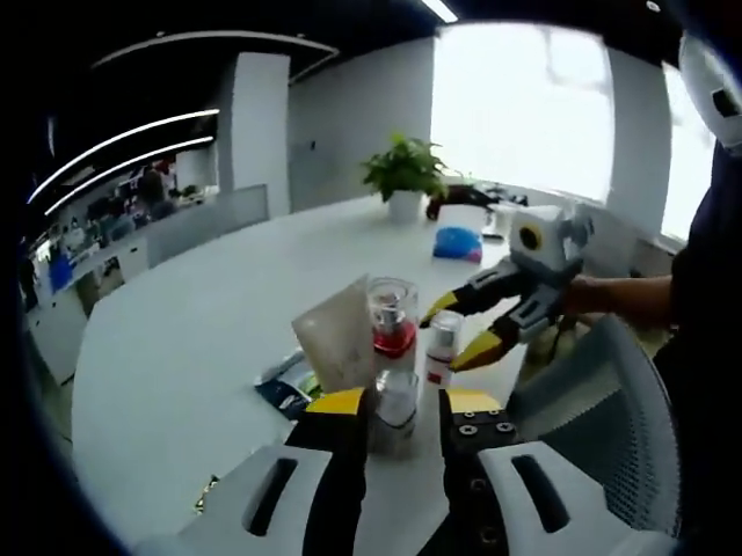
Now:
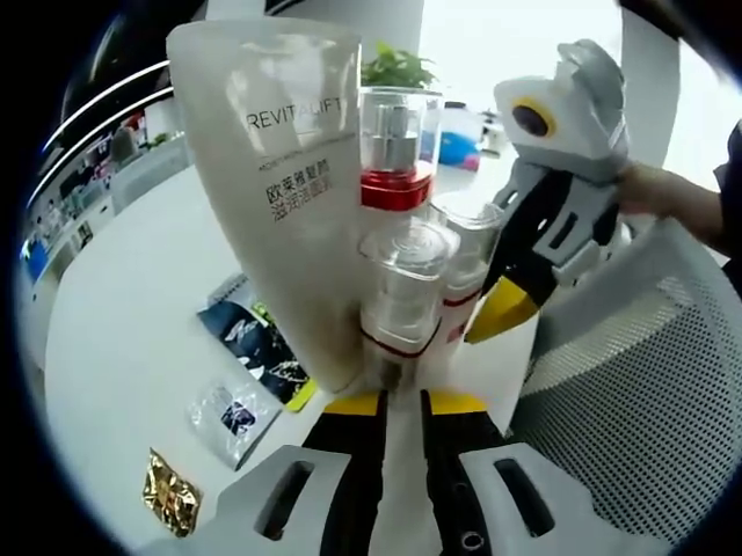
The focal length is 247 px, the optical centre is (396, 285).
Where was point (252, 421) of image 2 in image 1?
hidden
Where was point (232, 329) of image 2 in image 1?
[284, 401]
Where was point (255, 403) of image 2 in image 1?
hidden
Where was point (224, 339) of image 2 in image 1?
[278, 407]
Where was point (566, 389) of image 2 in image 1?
hidden
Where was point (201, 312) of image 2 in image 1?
[256, 385]
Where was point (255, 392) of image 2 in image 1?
hidden
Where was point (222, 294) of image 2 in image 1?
[273, 374]
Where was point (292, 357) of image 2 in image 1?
hidden
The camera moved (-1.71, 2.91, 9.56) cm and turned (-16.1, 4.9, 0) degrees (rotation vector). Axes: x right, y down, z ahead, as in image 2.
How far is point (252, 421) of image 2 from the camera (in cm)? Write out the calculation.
In image 1: hidden, so can't triangulate
Depth ~ 12.8 cm
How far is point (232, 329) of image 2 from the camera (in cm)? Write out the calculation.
In image 1: (284, 401)
Lens distortion: too large to triangulate
Depth ~ 17.6 cm
